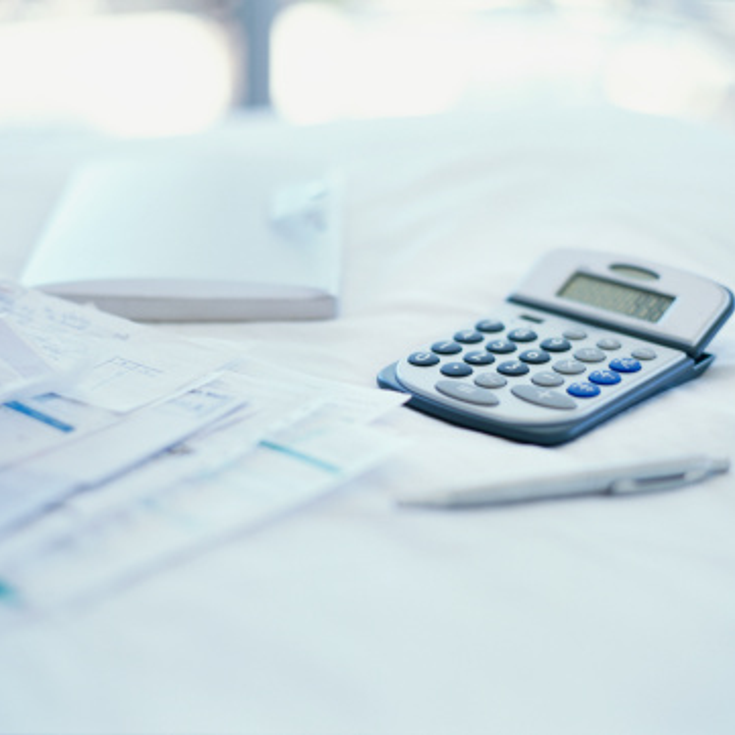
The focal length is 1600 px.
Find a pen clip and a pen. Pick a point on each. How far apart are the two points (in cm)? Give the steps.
Pen clip: at (662, 479), depth ≈ 62.6 cm
Pen: at (577, 483), depth ≈ 61.3 cm
Gap across the image ≈ 3.5 cm
Depth gap = 62.6 - 61.3 = 1.3 cm
Distance = sqrt(gap across the image^2 + depth gap^2) = sqrt(3.5^2 + 1.3^2) = 3.7 cm
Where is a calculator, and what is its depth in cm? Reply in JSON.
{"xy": [569, 347], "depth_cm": 72.1}
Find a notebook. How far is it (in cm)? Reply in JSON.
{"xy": [196, 239], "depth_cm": 83.0}
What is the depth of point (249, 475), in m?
0.610
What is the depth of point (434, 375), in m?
0.703
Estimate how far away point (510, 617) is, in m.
0.563
